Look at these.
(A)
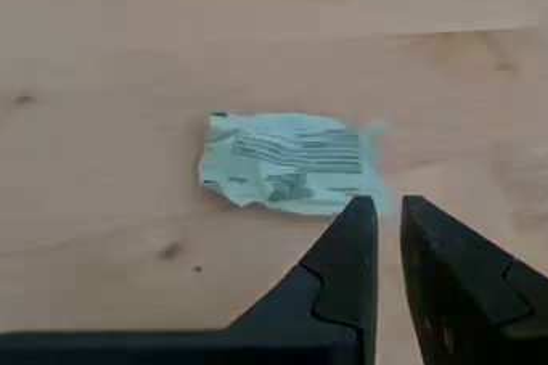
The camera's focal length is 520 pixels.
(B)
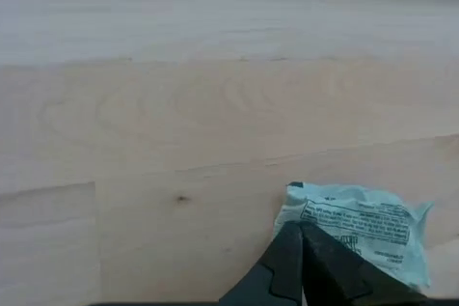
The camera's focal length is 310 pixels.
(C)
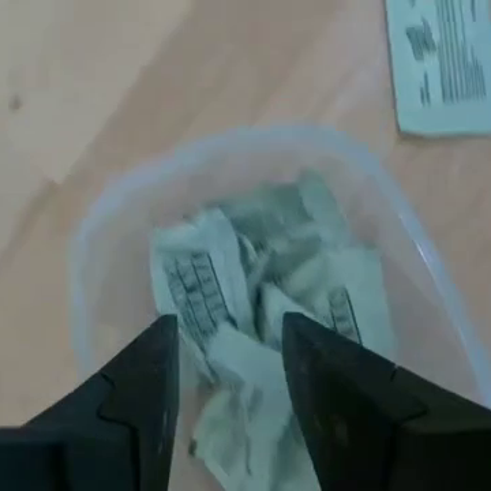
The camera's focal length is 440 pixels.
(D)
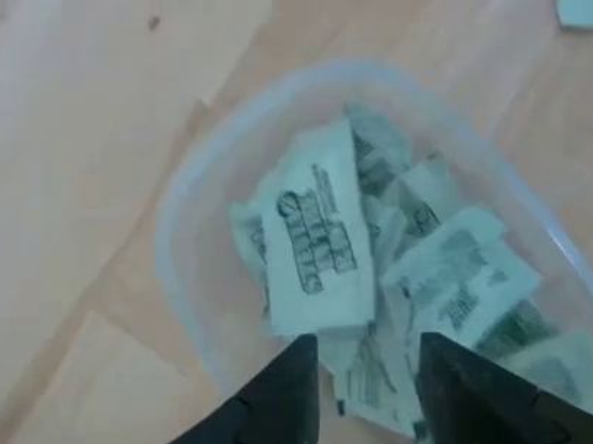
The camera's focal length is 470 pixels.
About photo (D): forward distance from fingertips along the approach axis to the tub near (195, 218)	3.2 in
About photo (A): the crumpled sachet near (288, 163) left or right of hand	Left
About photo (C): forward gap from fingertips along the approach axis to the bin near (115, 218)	2.6 in
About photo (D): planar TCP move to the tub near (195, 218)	Left 2.3 in, up 0.4 in
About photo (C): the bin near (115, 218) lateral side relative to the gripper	Left
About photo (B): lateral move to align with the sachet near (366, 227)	Right 1.0 in
